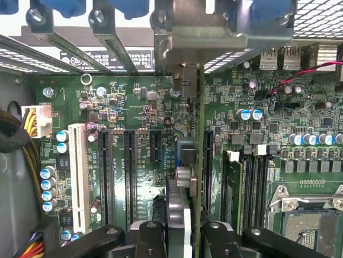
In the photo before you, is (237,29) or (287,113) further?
(287,113)

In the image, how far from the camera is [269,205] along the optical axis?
0.659ft

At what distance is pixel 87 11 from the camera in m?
0.073

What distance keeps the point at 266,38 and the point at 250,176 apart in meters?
0.139

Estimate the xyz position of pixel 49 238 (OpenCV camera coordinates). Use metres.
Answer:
(-0.094, 0.085, 0.174)

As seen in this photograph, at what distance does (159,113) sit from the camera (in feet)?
0.617

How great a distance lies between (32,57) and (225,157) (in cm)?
14.9

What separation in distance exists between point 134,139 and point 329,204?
0.178 metres

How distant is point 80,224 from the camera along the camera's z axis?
180 mm

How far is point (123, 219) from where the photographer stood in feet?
0.636

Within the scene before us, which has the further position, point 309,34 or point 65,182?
point 65,182

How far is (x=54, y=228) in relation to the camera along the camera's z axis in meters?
0.182

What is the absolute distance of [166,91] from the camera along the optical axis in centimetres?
18.7

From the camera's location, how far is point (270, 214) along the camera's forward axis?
0.202 metres

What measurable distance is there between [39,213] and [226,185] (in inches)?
6.23

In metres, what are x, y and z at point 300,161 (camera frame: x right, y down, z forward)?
(0.108, 0.027, 0.196)

